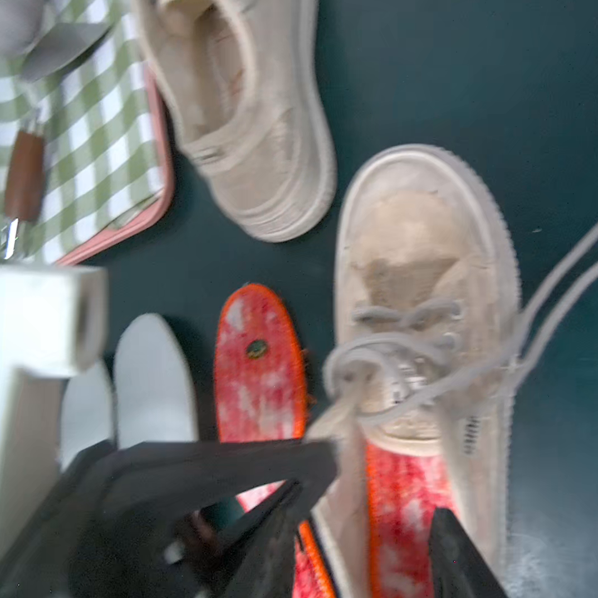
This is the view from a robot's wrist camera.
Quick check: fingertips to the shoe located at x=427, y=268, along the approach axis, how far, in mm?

124 millimeters.

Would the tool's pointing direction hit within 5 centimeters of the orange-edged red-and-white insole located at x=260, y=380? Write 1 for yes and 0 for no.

0

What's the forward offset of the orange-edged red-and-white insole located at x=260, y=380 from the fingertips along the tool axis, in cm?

15.6 centimeters.

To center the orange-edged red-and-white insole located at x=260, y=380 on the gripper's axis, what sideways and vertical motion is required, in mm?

64 millimeters left, 63 millimeters down.

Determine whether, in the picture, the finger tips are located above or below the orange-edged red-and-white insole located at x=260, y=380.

Below.

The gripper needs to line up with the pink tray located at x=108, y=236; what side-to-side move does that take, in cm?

21.1 centimeters left.

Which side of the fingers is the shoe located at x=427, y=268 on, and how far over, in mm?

39 millimeters right.

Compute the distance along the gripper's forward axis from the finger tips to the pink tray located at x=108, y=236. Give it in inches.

10.1 inches.

